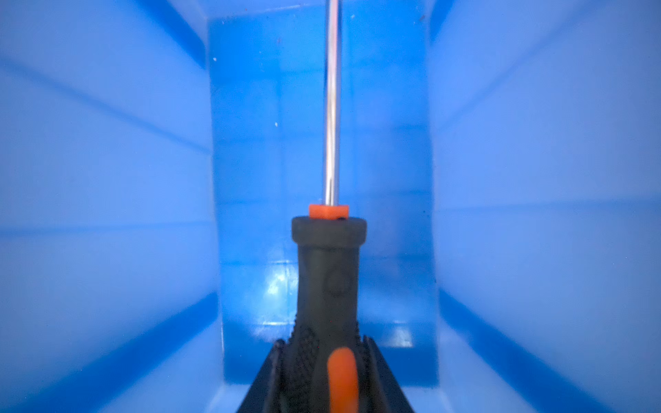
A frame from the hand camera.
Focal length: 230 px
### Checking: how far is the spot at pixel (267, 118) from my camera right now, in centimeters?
Somewhere near 13.0 centimeters.

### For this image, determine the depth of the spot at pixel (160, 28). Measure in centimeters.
Its depth is about 9.9 centimeters.

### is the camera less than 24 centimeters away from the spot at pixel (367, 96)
yes

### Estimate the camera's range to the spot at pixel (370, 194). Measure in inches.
That's 5.0 inches.

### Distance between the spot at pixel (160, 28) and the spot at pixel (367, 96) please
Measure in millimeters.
The distance is about 98 millimeters.

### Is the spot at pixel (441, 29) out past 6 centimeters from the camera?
yes

